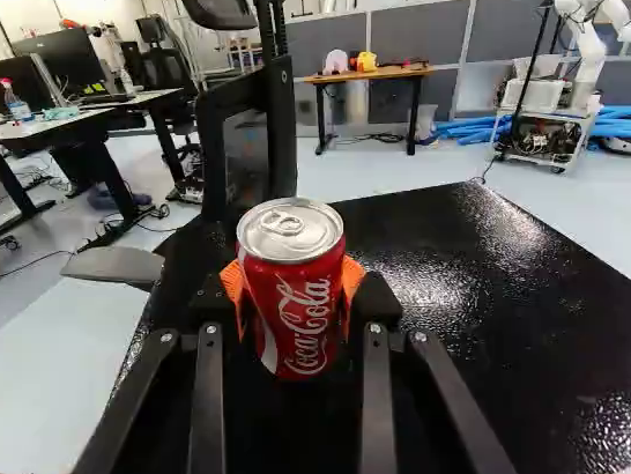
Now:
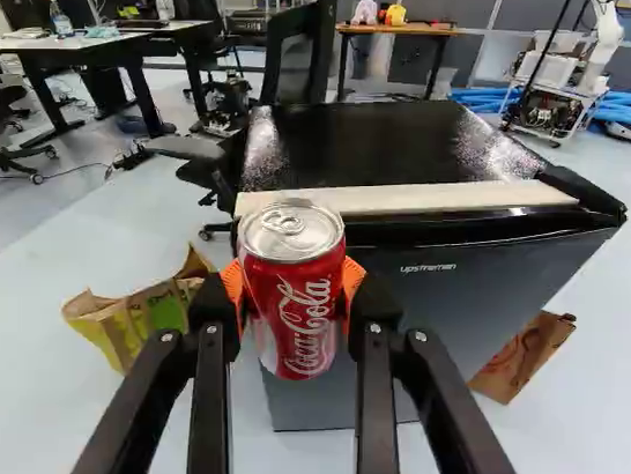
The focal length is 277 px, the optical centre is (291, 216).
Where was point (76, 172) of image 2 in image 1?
[39, 263]
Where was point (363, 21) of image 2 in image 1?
[335, 70]
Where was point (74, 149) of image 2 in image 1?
[42, 234]
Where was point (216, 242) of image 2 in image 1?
hidden
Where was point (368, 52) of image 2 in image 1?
[344, 98]
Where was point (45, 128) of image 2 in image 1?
[12, 214]
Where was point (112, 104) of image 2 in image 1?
[88, 178]
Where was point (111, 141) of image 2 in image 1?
[81, 221]
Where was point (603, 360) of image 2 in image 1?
out of view
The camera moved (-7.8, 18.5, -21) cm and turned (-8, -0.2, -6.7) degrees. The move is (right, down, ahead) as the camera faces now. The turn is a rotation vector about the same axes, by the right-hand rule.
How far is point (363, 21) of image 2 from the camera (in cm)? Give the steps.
In image 1: (335, 70)
Lens distortion: small
Without the rotation = (335, 70) rotated by (8, 0.2, 6.7) degrees = (361, 23)
Shift in x = 361 - 363 = -2 px, too small to triangulate
Depth by eye ≈ 257.3 cm
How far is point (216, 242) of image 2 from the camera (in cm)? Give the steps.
In image 1: hidden, so can't triangulate
Depth by eye ≈ 140.3 cm
